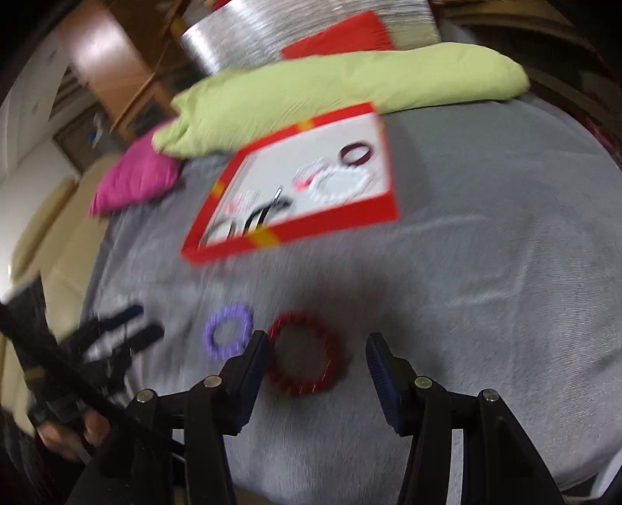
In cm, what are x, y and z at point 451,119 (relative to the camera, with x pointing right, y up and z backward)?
(20.3, 22.8, -25.6)

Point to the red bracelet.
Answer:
(306, 357)

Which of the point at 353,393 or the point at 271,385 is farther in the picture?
the point at 271,385

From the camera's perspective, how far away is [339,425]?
127 mm

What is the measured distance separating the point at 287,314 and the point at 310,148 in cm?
26.8

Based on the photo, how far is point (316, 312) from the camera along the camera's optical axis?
0.18 meters

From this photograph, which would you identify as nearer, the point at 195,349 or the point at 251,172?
the point at 195,349

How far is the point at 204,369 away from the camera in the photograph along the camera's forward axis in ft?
0.63

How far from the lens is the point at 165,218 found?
50.5 cm

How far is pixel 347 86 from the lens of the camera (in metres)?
0.32

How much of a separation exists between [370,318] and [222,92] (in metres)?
0.54

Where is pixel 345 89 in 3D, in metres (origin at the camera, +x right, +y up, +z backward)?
(0.053, 0.321, -0.321)

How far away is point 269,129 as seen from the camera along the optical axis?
0.41 m

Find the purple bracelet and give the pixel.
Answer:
(228, 329)

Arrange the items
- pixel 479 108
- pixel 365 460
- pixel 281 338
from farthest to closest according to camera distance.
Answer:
pixel 479 108 > pixel 281 338 > pixel 365 460

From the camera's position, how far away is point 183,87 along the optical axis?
2.291 feet

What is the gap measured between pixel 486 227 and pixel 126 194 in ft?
2.75

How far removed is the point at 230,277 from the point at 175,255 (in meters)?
0.18

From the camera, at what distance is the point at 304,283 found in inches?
7.71
